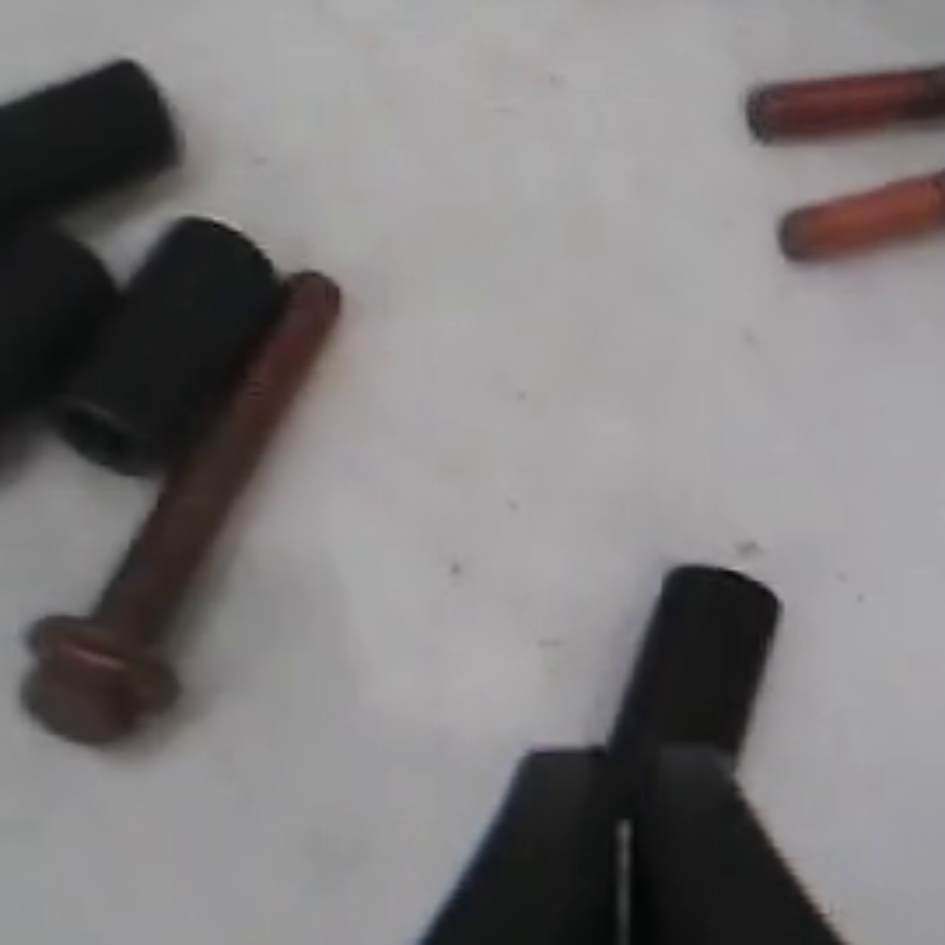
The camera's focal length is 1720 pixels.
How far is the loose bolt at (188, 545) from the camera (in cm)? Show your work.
Real size ≈ 6.3 cm
Opposite edges: (52, 734), (311, 377)
Size in pixels = √((311 − 52)² + (734 − 377)²) = 441 px
Depth = focal length × real size ÷ size in pixels = 1720 × 6.3 ÷ 441 = 24.6 cm
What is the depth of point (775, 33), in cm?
31.6
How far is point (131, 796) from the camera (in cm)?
22.4
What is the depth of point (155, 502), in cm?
23.4
